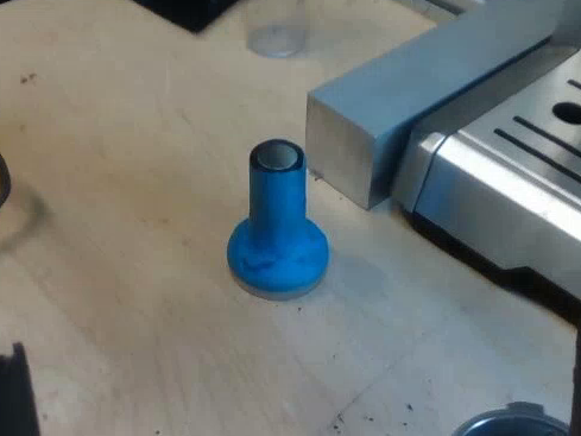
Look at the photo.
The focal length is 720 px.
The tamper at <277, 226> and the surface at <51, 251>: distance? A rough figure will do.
12 centimetres

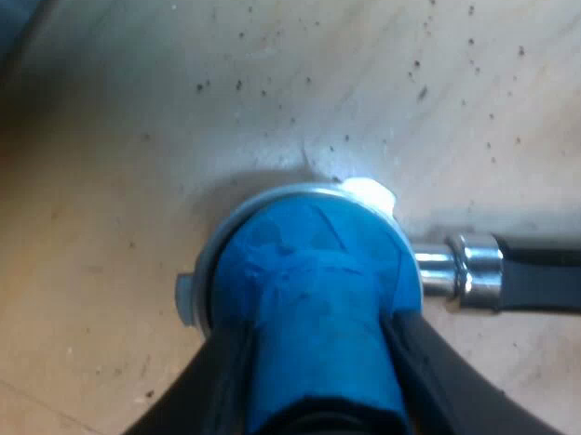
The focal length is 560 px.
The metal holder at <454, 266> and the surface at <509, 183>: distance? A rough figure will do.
4 centimetres

